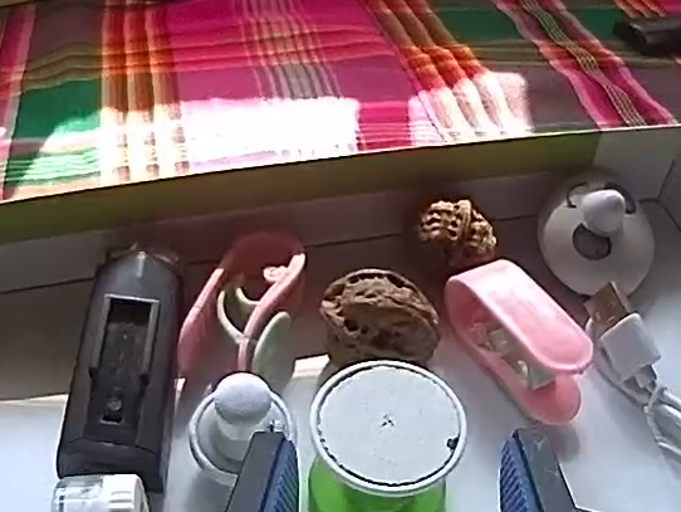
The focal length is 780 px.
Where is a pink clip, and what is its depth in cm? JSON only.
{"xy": [514, 340], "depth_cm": 19.7}
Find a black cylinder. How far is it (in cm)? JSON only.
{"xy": [121, 371], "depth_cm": 17.9}
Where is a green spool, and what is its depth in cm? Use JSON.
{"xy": [385, 445], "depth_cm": 16.1}
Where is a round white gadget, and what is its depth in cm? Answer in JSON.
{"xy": [593, 233], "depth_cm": 23.2}
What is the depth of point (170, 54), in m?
0.317
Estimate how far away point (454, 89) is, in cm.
31.6
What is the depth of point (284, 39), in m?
0.331
